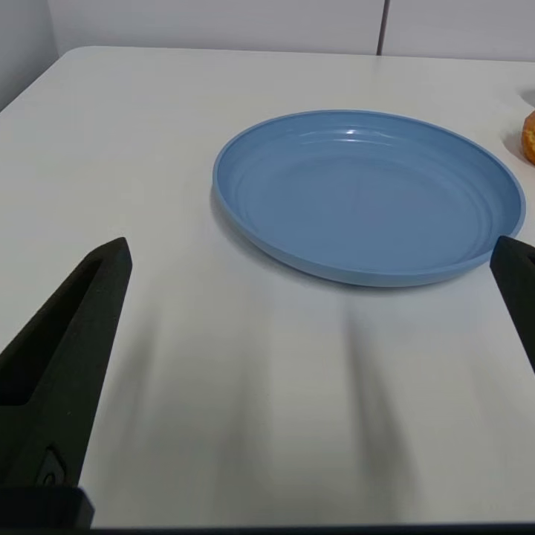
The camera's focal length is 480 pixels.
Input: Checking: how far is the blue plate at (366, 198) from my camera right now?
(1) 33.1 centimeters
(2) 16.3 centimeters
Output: 1
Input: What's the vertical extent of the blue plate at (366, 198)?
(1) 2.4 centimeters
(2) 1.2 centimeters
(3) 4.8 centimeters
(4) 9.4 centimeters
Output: 1
